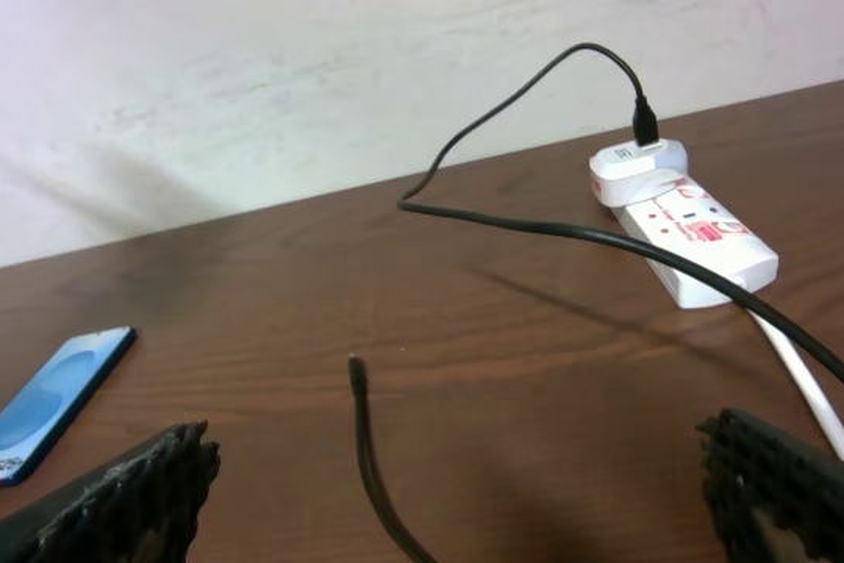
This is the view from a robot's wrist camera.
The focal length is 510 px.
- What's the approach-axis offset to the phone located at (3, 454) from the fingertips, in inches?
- ~7.8 in.
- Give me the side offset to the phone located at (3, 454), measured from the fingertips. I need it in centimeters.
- Left by 31.2 cm.
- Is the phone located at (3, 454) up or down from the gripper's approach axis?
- Down.
